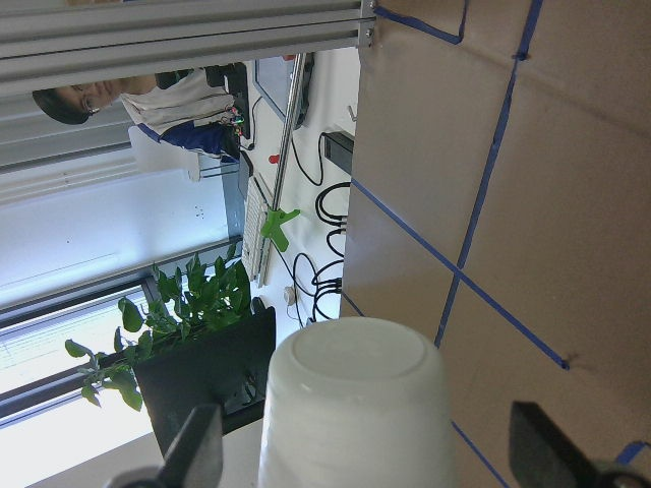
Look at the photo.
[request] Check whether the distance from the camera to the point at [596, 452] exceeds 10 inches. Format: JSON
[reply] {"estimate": true}
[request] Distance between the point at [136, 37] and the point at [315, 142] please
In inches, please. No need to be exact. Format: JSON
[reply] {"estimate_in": 21}
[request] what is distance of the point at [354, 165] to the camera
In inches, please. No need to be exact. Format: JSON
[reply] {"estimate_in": 28}
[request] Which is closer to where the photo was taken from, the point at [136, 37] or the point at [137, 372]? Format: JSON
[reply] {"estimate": "point at [136, 37]"}
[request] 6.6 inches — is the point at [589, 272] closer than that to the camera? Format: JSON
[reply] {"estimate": false}
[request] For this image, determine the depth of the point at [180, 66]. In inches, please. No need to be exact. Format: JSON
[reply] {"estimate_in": 18}
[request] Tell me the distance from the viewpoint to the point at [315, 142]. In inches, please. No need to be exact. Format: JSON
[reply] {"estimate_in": 37}
